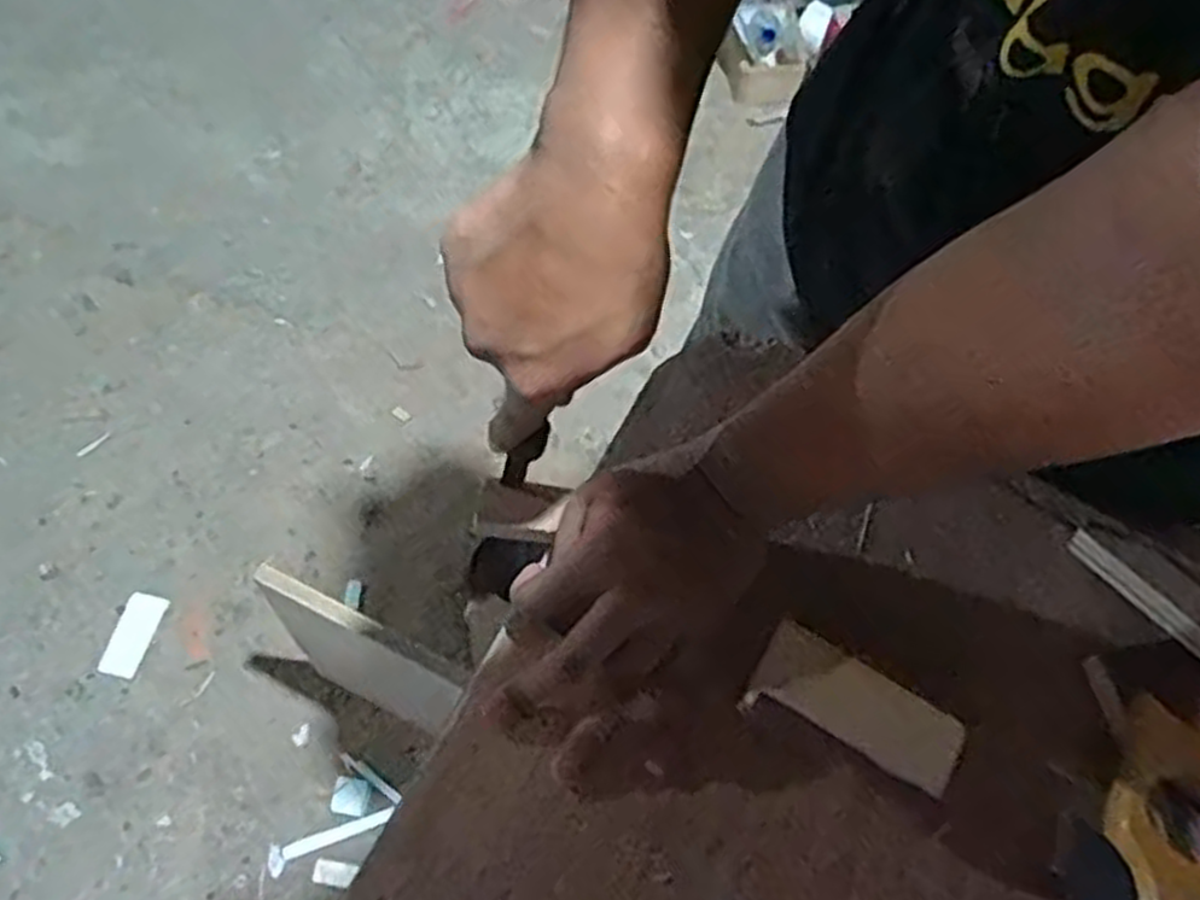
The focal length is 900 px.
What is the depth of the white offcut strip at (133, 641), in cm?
122.2
